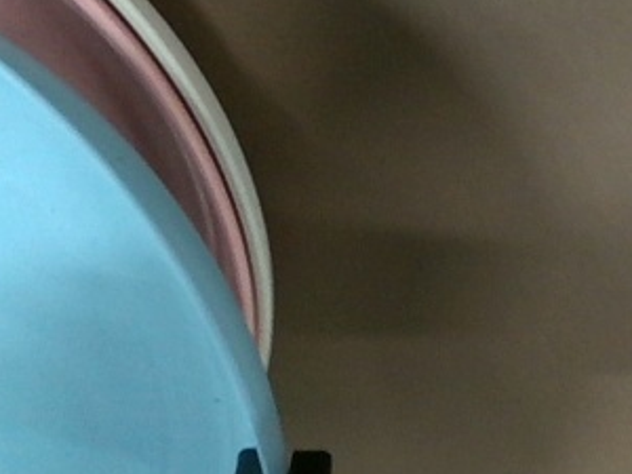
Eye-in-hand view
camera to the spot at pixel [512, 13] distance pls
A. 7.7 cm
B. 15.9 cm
B.
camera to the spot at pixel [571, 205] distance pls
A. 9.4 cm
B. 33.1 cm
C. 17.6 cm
C.
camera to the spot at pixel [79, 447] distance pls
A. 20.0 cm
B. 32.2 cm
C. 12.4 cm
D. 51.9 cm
A.
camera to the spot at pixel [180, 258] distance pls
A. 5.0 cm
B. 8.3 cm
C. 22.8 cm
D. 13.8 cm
D.
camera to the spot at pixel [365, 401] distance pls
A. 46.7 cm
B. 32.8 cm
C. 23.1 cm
C.
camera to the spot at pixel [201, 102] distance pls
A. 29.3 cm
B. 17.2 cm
B.
